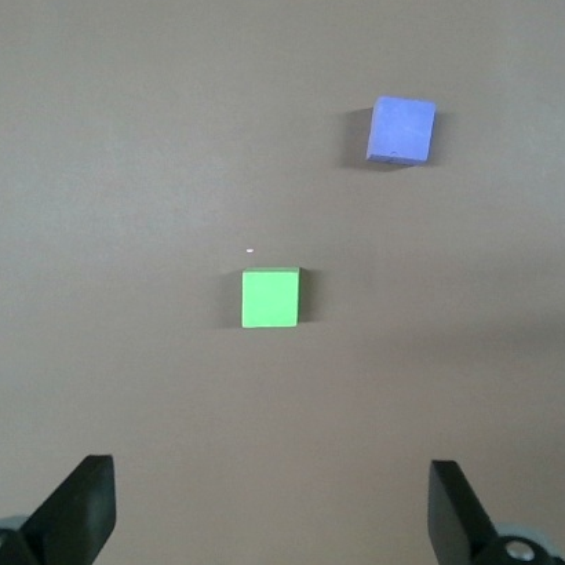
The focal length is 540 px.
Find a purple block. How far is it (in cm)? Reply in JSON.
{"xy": [401, 128], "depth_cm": 55.6}
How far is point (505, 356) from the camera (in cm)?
63.9
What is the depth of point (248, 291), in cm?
57.8
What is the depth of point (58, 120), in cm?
61.4
